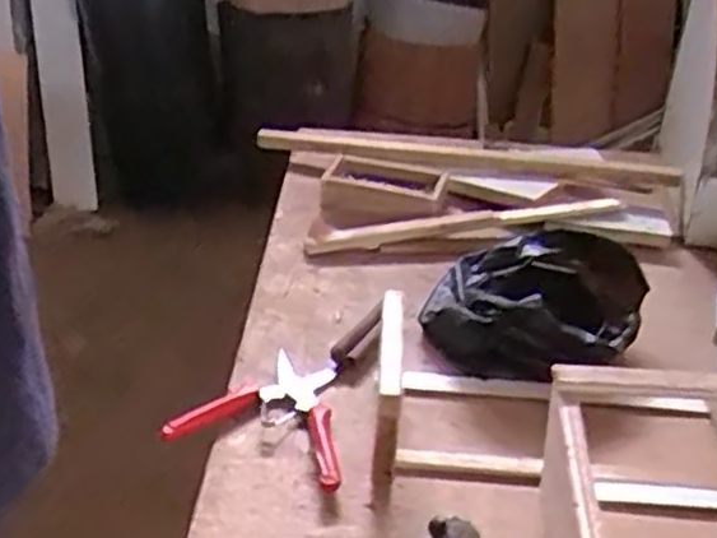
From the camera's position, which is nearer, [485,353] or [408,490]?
[408,490]

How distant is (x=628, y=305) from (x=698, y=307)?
0.129 meters

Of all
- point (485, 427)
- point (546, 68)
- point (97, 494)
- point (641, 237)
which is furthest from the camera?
point (546, 68)

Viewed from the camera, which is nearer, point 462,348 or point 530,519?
point 530,519

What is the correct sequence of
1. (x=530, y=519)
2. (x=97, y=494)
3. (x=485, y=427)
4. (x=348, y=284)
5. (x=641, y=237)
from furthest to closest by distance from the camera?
(x=97, y=494) > (x=641, y=237) > (x=348, y=284) > (x=485, y=427) > (x=530, y=519)

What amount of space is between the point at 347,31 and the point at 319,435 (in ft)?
5.253

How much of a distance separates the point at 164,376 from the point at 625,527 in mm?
1019

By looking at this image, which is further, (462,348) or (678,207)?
(678,207)

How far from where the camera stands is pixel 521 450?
700mm

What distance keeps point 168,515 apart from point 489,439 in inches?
32.78

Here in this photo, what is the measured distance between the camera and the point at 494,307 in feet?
2.550

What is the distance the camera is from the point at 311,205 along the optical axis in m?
1.008

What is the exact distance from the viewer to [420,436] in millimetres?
726

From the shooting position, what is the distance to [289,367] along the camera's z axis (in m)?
0.780

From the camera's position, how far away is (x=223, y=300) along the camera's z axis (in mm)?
1505

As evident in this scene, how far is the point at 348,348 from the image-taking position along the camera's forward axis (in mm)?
785

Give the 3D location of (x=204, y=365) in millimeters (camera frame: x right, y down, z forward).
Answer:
(-261, 163, 1503)

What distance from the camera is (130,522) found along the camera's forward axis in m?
1.406

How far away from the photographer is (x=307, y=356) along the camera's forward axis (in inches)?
31.79

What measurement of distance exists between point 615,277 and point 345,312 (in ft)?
0.834

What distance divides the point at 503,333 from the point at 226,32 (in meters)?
1.507

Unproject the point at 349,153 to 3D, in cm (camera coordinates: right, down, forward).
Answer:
(-1.1, -14.3, 109.9)

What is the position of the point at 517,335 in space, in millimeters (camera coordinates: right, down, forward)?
(135, 57, 751)
